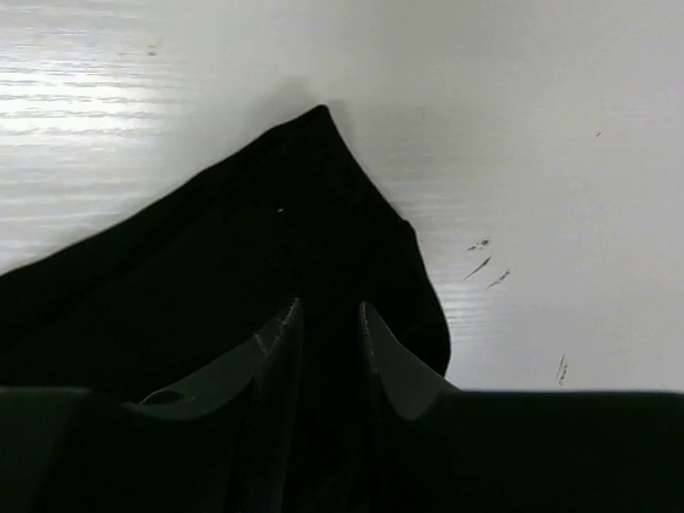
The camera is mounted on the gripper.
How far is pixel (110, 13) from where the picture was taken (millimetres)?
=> 156 millimetres
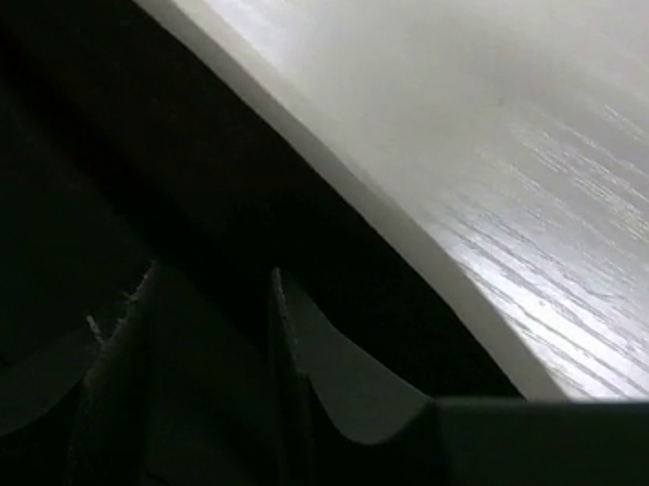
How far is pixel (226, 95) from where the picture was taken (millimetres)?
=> 151 millimetres
